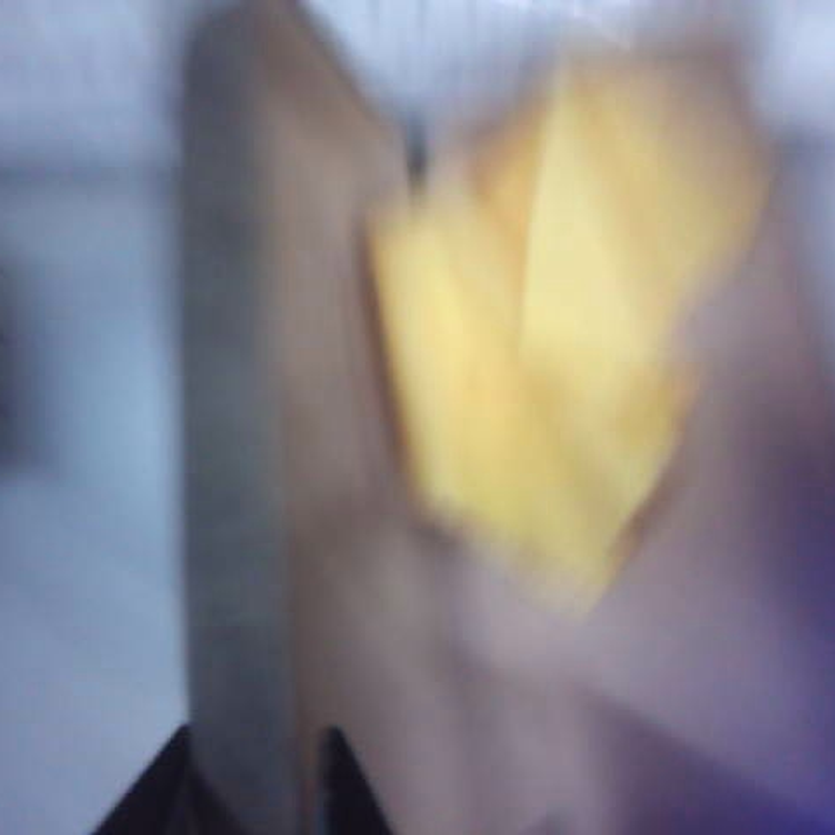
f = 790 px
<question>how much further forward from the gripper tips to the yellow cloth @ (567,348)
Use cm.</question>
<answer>8.1 centimeters</answer>
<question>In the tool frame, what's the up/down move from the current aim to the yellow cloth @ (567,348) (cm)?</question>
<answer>up 1.5 centimeters</answer>
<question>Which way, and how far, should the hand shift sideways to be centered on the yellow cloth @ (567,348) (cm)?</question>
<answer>right 5.4 centimeters</answer>
